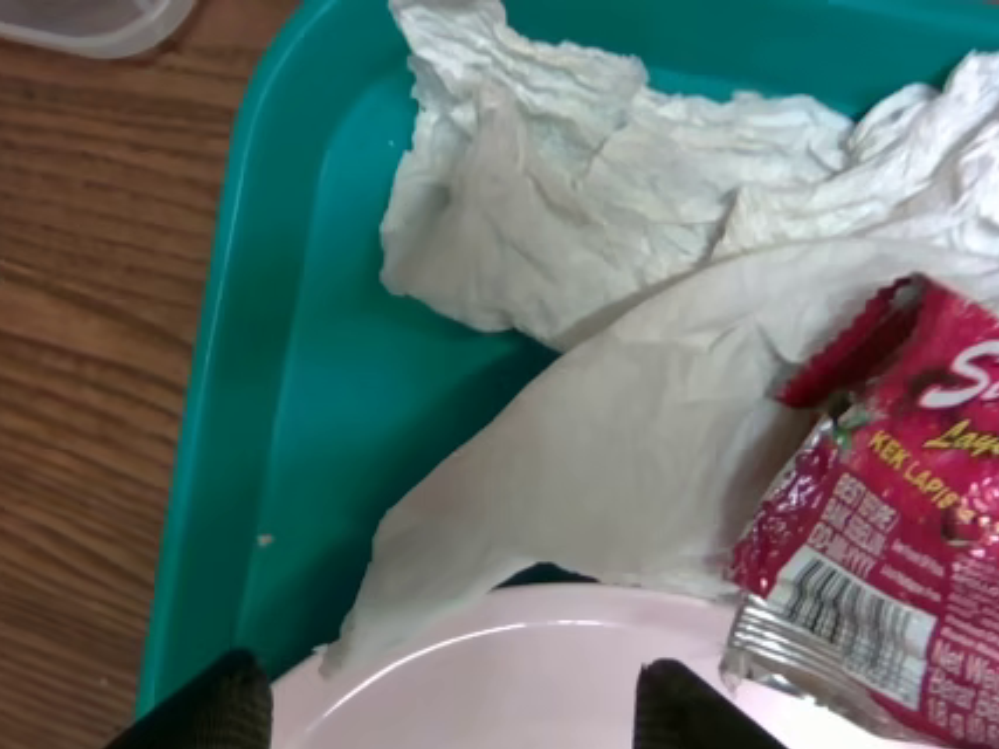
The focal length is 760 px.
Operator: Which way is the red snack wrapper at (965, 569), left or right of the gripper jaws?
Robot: Right.
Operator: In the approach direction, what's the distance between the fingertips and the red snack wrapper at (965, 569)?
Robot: Roughly 3.7 centimeters.
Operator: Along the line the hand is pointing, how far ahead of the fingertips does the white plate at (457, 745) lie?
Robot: Roughly 4.4 centimeters.
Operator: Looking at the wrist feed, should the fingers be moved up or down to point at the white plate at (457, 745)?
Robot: Down.
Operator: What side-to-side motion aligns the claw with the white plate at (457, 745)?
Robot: 0.1 centimeters to the right.
